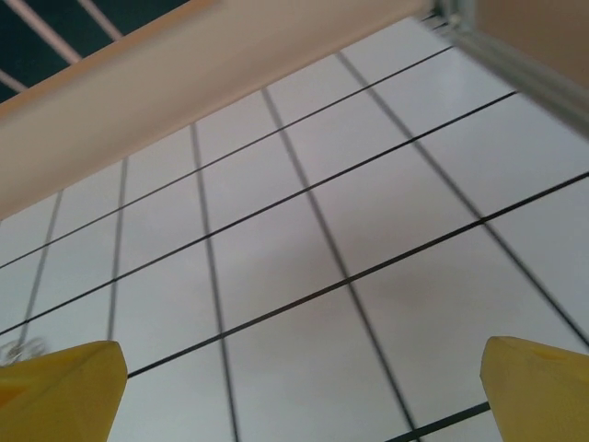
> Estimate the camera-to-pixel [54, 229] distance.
43 centimetres.
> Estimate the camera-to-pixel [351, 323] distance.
24 centimetres.
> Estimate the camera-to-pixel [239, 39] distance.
44 centimetres.
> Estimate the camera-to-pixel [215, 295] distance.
29 centimetres.
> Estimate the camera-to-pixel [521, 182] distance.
25 centimetres.
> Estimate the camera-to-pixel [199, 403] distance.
24 centimetres.
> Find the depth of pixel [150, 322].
29 centimetres.
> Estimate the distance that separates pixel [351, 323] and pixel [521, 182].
15 centimetres.
